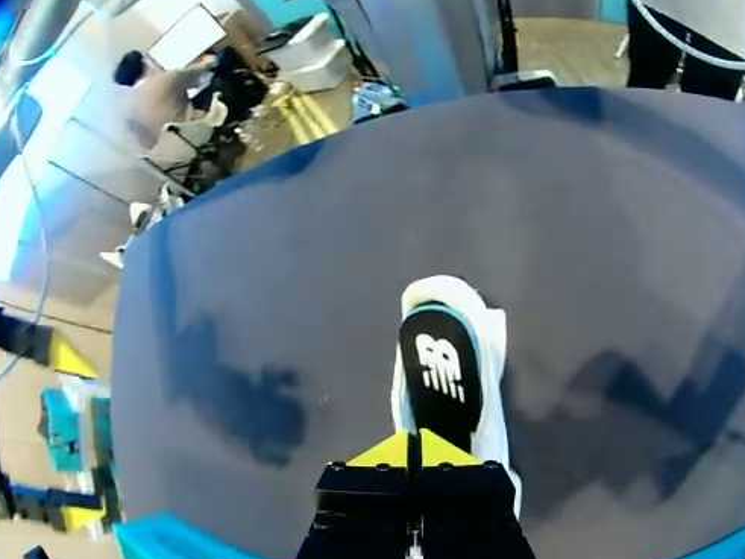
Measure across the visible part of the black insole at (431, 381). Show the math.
True span ≈ 5.7 cm
Edges: (406, 386), (478, 373)
Apparent span = sqrt((478 - 406)^2 + (386 - 373)^2) = 73 px
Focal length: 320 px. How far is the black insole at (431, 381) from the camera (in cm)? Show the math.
Depth = focal length * true span / apparent span = 320 * 5.7 / 73 = 25.0 cm
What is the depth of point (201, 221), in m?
0.504
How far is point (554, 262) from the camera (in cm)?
31.1
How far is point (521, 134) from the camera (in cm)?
35.5
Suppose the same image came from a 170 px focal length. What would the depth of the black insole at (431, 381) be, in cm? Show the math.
Depth = focal length * true span / apparent span = 170 * 5.7 / 73 = 13.3 cm
